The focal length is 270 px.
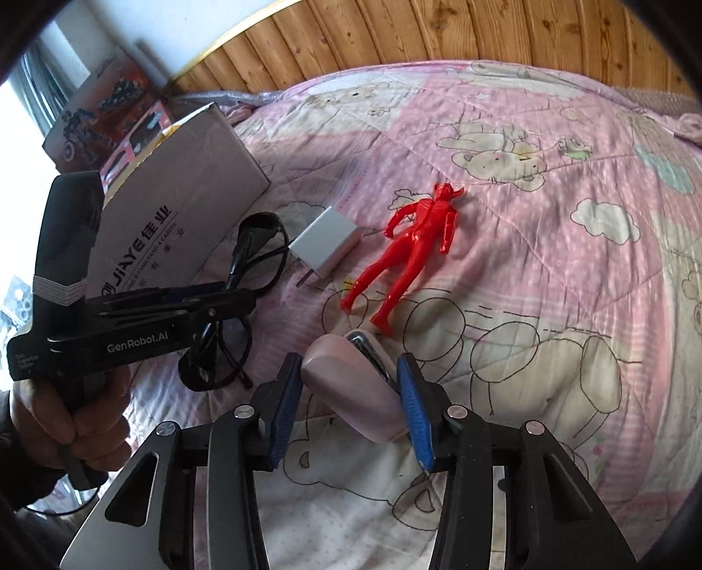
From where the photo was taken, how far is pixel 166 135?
0.302 metres

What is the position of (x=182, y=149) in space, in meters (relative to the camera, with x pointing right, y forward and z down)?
(-0.150, 0.188, -0.129)

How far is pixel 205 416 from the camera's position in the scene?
0.164 meters

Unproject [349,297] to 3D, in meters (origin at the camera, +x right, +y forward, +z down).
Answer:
(0.001, 0.160, 0.004)

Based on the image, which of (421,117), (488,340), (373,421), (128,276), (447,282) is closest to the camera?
(373,421)

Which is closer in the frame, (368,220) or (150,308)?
(150,308)

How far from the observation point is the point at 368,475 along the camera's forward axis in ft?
0.365

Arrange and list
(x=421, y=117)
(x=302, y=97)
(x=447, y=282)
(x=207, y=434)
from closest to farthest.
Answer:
(x=207, y=434) → (x=447, y=282) → (x=421, y=117) → (x=302, y=97)

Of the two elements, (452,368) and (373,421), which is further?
(452,368)

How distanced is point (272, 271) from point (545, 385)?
20.2 centimetres

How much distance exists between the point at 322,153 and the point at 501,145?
0.630 ft

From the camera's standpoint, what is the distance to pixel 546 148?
17.4cm

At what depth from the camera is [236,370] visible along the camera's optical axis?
0.172 meters

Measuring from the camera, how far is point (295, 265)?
20.4cm

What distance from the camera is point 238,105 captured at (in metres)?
0.530

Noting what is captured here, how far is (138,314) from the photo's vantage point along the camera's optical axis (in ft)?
0.369

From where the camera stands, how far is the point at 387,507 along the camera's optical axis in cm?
9.9

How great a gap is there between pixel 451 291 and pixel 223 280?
0.632 ft

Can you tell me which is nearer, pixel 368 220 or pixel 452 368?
pixel 452 368

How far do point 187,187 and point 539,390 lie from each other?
0.997 feet

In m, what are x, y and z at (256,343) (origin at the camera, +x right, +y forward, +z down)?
(-0.063, 0.180, 0.037)

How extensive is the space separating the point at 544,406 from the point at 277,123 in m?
0.516

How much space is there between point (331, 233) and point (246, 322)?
0.299 ft
